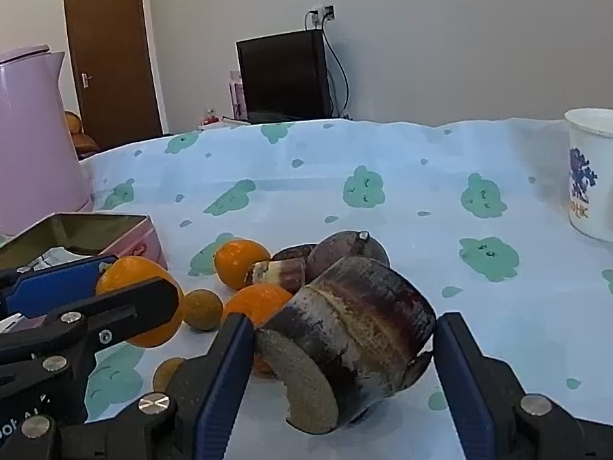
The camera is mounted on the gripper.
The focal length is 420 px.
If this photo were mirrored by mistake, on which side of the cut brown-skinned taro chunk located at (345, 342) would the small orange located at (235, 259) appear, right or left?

right

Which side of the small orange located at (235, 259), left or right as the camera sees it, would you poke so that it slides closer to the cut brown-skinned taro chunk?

left

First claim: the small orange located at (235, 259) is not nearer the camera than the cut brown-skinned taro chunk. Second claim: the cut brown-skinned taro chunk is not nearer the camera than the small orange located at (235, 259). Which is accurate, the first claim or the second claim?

the first claim

